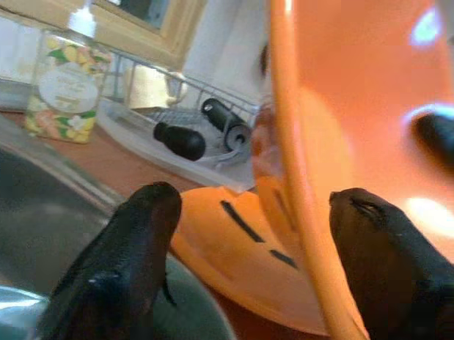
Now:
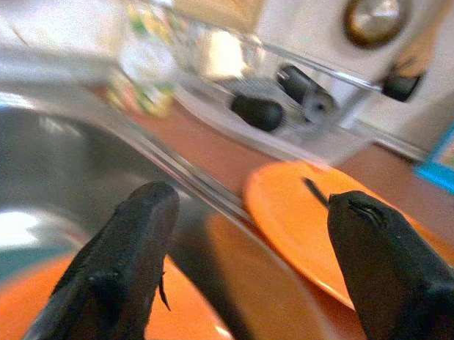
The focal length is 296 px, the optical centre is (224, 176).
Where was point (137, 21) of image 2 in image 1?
[58, 51]
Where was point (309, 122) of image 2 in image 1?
[231, 151]
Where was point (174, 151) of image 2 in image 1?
[96, 177]
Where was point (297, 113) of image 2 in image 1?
[219, 142]
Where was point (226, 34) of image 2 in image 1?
[151, 68]
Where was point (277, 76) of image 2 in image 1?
[201, 108]
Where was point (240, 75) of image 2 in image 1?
[164, 106]
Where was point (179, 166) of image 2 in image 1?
[100, 192]
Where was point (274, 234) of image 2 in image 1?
[189, 251]
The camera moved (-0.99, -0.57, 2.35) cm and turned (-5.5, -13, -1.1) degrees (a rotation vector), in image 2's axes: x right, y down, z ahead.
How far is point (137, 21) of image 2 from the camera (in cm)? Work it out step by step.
Same point in image 1: (58, 51)
Lens distortion: small
Without the rotation = (58, 51) rotated by (5.5, 13, 1.1) degrees = (135, 27)
Disparity in y = 27 − 21 = 6 px, too small to triangulate
Depth ≈ 31.5 cm
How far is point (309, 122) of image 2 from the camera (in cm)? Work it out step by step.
Same point in image 1: (231, 151)
Lens distortion: small
Without the rotation = (231, 151) rotated by (5.5, 13, 1.1) degrees = (301, 121)
Disparity in x = 301 − 309 = -8 px, too small to triangulate
Depth ≈ 52.3 cm
